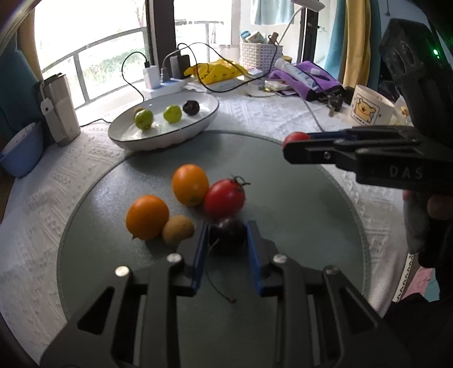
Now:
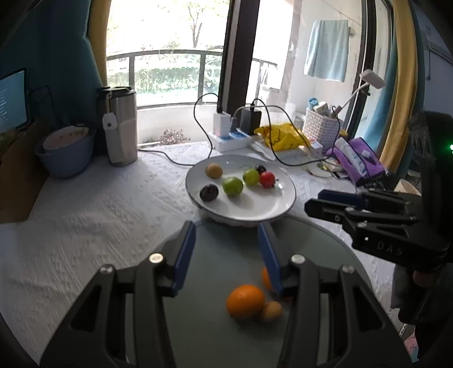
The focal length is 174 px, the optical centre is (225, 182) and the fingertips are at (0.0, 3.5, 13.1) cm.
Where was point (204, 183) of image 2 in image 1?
[127, 125]
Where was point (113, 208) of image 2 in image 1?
[58, 176]
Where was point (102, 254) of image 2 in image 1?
[47, 216]
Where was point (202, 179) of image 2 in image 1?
[125, 123]
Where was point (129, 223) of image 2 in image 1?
[68, 182]
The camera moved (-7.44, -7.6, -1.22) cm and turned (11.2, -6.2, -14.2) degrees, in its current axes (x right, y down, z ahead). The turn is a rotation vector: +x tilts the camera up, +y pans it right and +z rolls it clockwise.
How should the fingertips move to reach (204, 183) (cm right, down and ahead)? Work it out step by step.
Same point in image 1: (127, 125)
Lens distortion: too large to triangulate
Estimated depth: about 29.7 cm
Right of the camera = (x - centre x) * depth / focal length = (204 - 225) * 29.7 / 174 = -3.6 cm
Down from the camera = (y - centre y) * depth / focal length = (183 - 182) * 29.7 / 174 = 0.2 cm
Offset = (right, down, depth) - fingertips = (-3.6, 0.2, 29.7) - (0.0, 3.5, 13.1) = (-3.6, -3.3, 16.6) cm
Would the fingertips close on that exact spot? no
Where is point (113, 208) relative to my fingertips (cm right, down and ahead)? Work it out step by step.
Same point in image 1: (58, 176)
Lens distortion: too large to triangulate
Estimated depth: about 23.3 cm
Right of the camera: about -17.7 cm
Down from the camera: about 4.1 cm
Offset = (right, down, depth) - fingertips = (-17.7, 4.1, 23.3) - (0.0, 3.5, 13.1) = (-17.7, 0.6, 10.2) cm
Would the fingertips close on that exact spot? no
